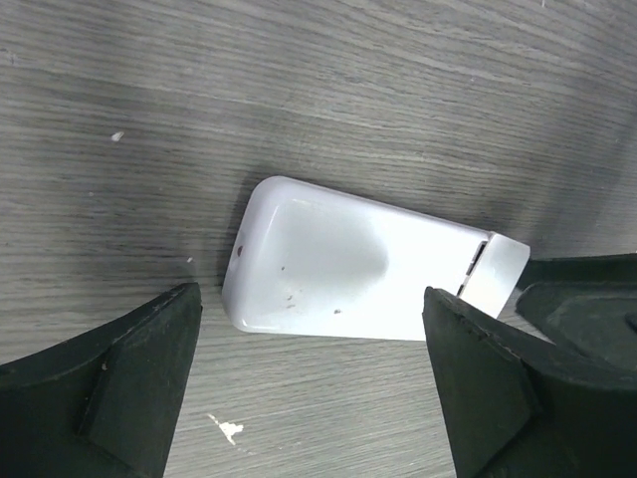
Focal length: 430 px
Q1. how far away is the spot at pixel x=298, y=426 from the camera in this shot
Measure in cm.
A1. 20.2 centimeters.

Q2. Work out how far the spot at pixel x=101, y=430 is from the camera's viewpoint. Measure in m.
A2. 0.082 meters.

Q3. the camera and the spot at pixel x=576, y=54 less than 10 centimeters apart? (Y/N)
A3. N.

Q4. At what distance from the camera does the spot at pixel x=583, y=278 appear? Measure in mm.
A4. 208 millimeters.

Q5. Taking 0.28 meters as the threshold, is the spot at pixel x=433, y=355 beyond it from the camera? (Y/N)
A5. N.

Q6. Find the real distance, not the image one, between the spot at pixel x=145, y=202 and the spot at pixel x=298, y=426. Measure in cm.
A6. 12.9 centimeters.

